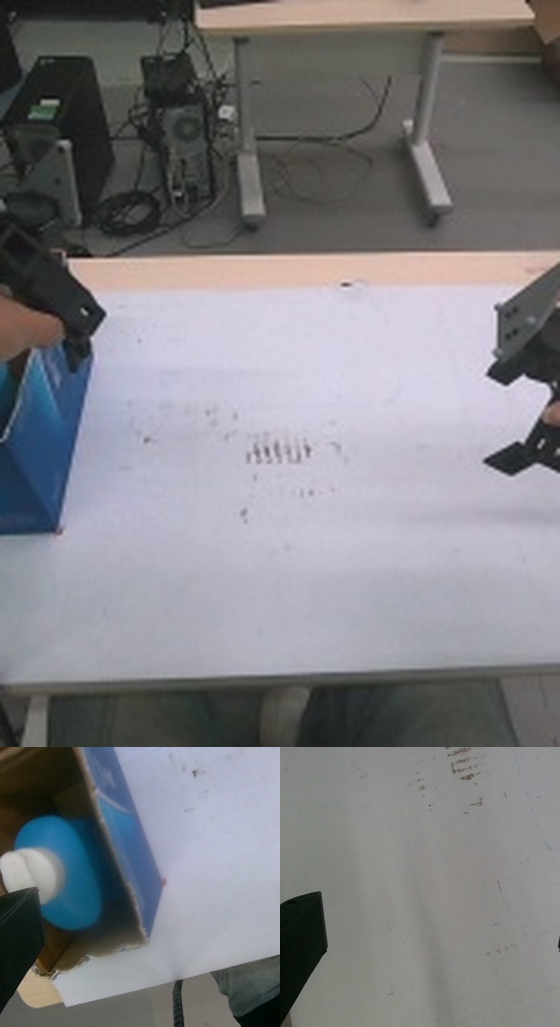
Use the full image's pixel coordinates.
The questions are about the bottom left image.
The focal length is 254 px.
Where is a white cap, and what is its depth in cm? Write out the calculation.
Position in the image: (54, 879)
Opposite edges: (2, 875), (64, 875)
Apparent size = 64 − 2 = 62 px
Actual size ≈ 3.4 cm
Distance = focal length × actual size ÷ apparent size = 254 × 3.4 ÷ 62 = 13.9 cm
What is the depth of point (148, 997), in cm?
114.4
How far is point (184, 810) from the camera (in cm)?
30.6
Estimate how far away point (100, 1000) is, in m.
1.181
